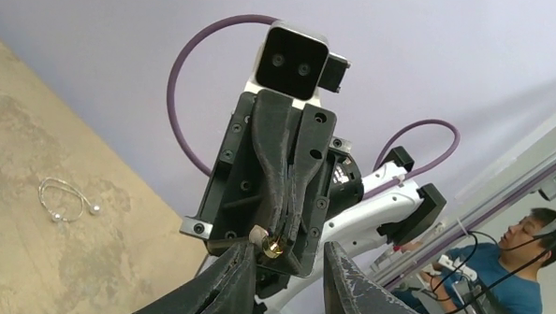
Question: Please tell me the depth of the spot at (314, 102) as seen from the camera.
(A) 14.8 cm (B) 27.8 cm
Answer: B

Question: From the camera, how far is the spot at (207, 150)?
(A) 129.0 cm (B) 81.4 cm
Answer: B

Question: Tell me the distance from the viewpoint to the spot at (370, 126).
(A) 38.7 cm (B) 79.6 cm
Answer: B

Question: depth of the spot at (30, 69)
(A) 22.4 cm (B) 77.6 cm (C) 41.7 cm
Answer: B

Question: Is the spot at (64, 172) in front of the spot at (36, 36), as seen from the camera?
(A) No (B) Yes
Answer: B

